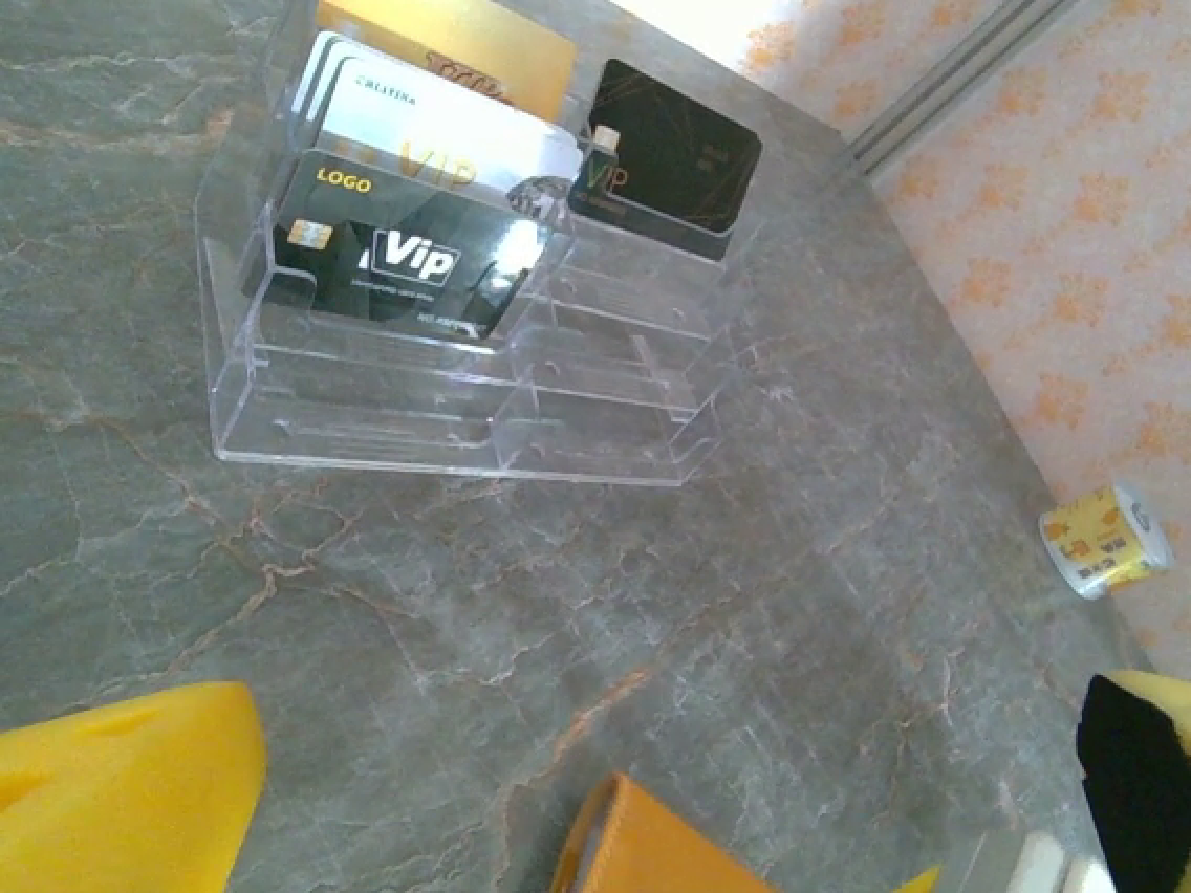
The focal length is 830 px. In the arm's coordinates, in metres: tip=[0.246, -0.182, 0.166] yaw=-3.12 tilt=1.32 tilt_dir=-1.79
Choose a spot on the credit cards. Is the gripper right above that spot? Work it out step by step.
Credit cards: pixel (401, 252)
Going straight down, the gripper lands: below the picture
Error right in the picture ≈ -0.026 m
Error up in the picture ≈ 0.178 m
Picture right, in the arm's axes = (cos(yaw), sin(yaw)) = (cos(-3.12), sin(-3.12)) = (-1.000, -0.022)
Picture up, in the arm's axes = (-sin(yaw), cos(yaw)) = (0.022, -1.000)
Move = error right × picture right + error up × picture up = -0.026 × (-1.000, -0.022) + 0.178 × (0.022, -1.000) = (0.030, -0.177) m
New position = tip + move = (0.246, -0.182) + (0.030, -0.177) = (0.276, -0.359) m
Length of the move = √(0.030² + (-0.177)²) = 0.180 m
Lined up (within 0.02 m)? 0.180 ≥ 0.02, so no
